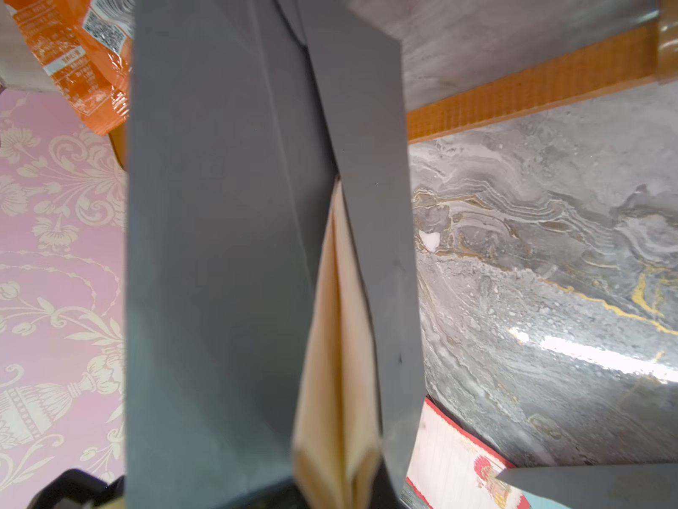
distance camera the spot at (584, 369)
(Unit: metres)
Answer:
0.185 metres
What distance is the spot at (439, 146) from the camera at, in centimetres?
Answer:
21.5 centimetres
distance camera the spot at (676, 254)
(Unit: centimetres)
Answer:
13.7 centimetres
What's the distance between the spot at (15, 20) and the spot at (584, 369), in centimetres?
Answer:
39.2 centimetres
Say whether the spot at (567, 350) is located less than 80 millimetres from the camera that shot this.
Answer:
no
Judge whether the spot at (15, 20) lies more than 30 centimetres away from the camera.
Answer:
no
